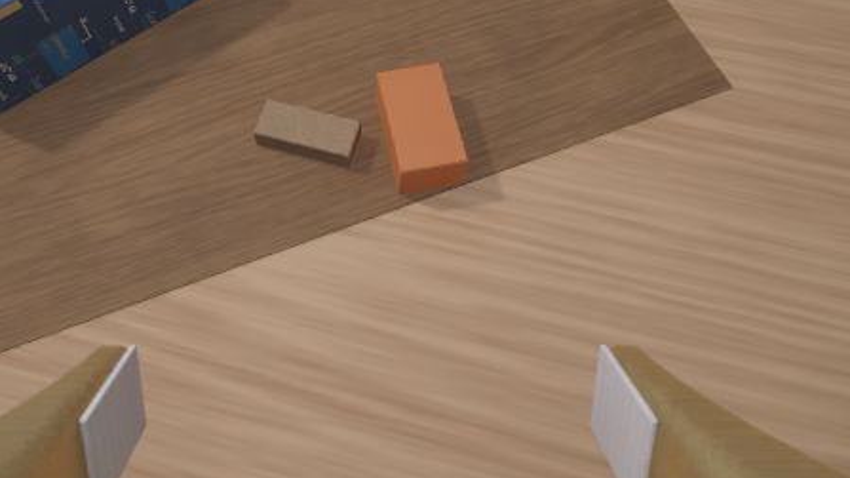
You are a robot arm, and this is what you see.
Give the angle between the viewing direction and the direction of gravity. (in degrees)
23°
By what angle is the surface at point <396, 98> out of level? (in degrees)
1°
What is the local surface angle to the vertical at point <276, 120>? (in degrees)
90°
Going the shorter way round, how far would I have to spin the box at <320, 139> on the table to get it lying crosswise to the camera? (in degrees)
14°
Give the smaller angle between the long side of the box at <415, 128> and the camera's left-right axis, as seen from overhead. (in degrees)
77°
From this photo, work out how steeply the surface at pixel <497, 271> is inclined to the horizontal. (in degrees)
0°
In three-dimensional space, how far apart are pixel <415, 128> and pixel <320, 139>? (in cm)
5 cm
